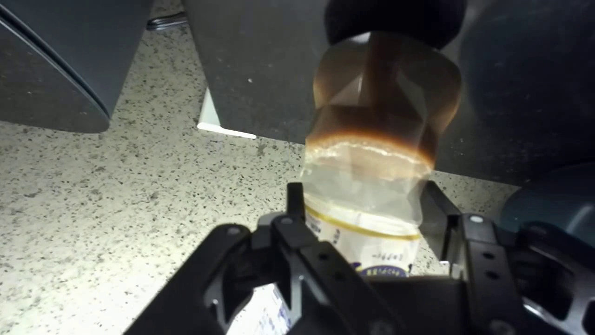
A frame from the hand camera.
Q1. Which object lies further away from the lens, the point at 226,30 or the point at 260,242? Tell me briefly.
A1. The more distant is the point at 226,30.

Q2. Please tell me the depth of the point at 255,167 as seen from the camera. Tell me briefly.
A2. Roughly 15.4 inches from the viewpoint.

Q3. So how far away from us is the point at 581,116 in this picture? Tell me briefly.
A3. 7.7 inches or so.

Q4. checking depth order, the point at 478,210 or the point at 391,207 nearer the camera? Tell me briefly.
A4. The point at 391,207, it seems.

Q5. How far is the point at 86,262 to the point at 260,242? Tell me briefly.
A5. It comes to 12.7 inches.

Q6. Camera-to-point at 86,262 range? Tell me briefly.
A6. Roughly 14.0 inches from the viewpoint.

